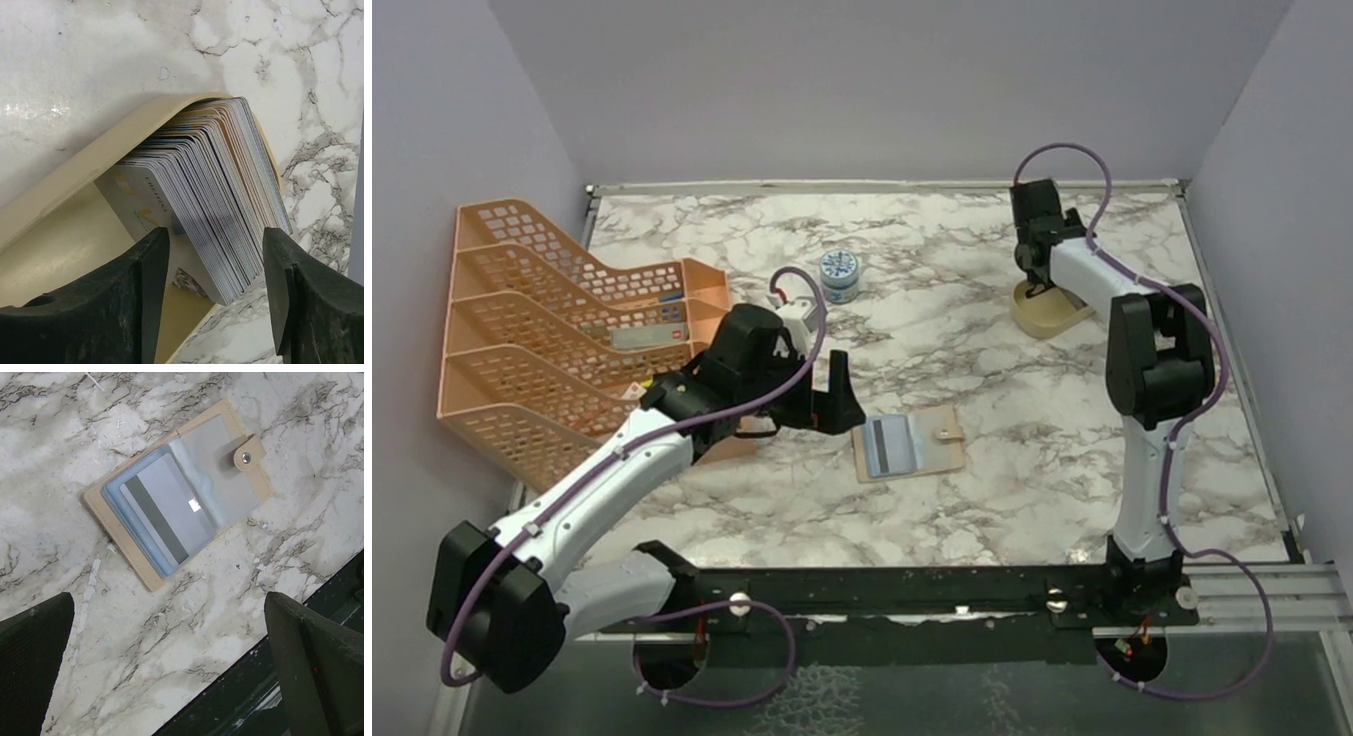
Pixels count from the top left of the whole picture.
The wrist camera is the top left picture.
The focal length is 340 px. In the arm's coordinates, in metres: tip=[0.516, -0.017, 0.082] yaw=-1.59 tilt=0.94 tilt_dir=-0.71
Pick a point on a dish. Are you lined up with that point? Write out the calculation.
Dish: pixel (46, 212)
Going straight down, the gripper lands at: (210, 231)
Offset right in the picture ≈ -0.061 m
Offset up in the picture ≈ 0.017 m
Picture right, in the arm's axes = (cos(yaw), sin(yaw)) = (cos(-1.59), sin(-1.59)) = (-0.019, -1.000)
Picture up, in the arm's axes = (-sin(yaw), cos(yaw)) = (1.000, -0.019)
Move = offset right * picture right + offset up * picture up = -0.061 * (-0.019, -1.000) + 0.017 * (1.000, -0.019) = (0.018, 0.061) m
Goal = tip + move = (0.516, -0.017) + (0.018, 0.061) = (0.534, 0.044) m
Distance to move = sqrt(0.018^2 + 0.061^2) = 0.064 m
Lined up (within 0.02 m)? 0.064 >= 0.02, so no
